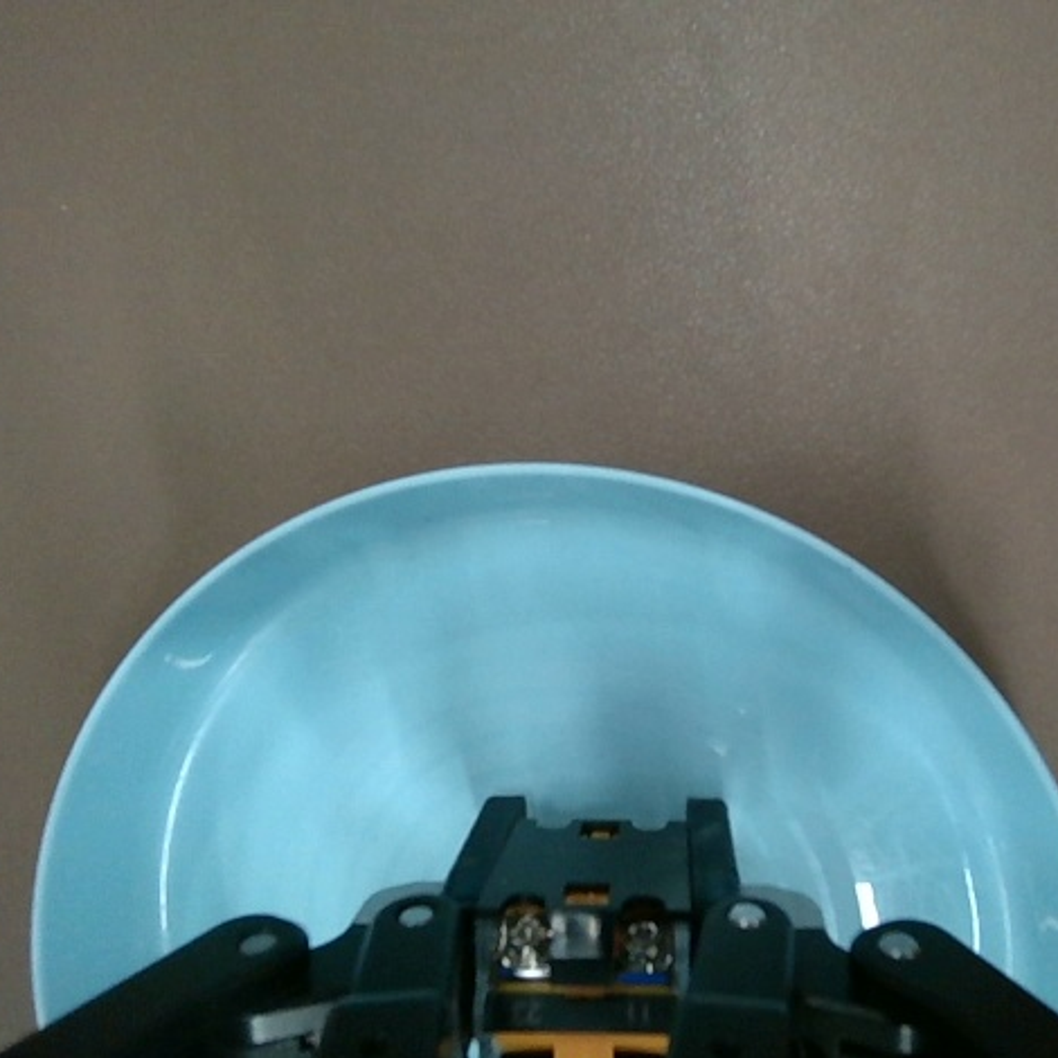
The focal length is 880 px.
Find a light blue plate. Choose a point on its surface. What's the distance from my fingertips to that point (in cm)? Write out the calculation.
Where the fingertips would meet: at (602, 879), depth: about 16.4 cm
Light blue plate: at (584, 640), depth: about 15.5 cm
Ahead = object depth - fingertip depth = 15.5 - 16.4 = -0.9 cm
Right of the fingertips: about -0.3 cm
Down from the fingertips: about -4.6 cm
Distance = sqrt(ahead^2 + right^2 + down^2) = sqrt((-0.9)^2 + (-0.3)^2 + (-4.6)^2) = 4.7 cm
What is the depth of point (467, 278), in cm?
15.6
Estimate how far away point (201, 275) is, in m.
0.160
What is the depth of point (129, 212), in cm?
16.0
